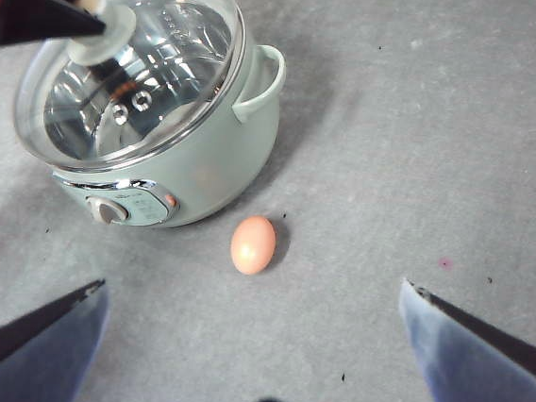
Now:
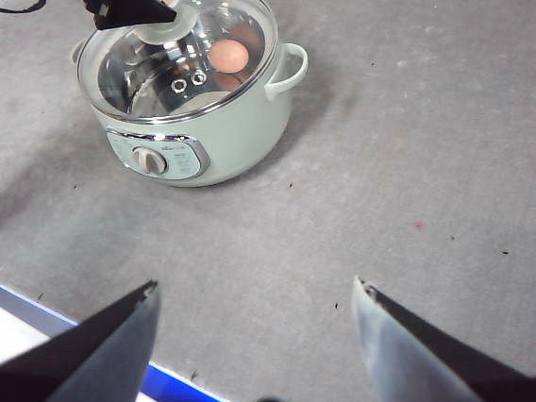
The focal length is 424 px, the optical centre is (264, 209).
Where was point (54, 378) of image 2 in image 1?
on the gripper
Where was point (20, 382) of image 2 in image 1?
on the gripper
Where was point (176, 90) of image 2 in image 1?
[141, 107]
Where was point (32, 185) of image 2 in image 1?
[4, 231]
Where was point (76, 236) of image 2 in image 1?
[49, 291]
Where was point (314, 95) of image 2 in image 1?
[310, 96]
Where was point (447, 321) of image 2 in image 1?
hidden
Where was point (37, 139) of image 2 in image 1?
[9, 175]
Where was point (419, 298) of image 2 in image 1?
hidden
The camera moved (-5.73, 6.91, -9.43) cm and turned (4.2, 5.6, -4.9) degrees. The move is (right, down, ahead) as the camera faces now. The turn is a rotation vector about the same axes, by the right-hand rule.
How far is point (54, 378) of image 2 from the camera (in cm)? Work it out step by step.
In image 1: it moves with the camera, so can't triangulate
Estimated depth ≈ 7.5 cm
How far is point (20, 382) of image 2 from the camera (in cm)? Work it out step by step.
In image 1: it moves with the camera, so can't triangulate
Estimated depth ≈ 6.5 cm
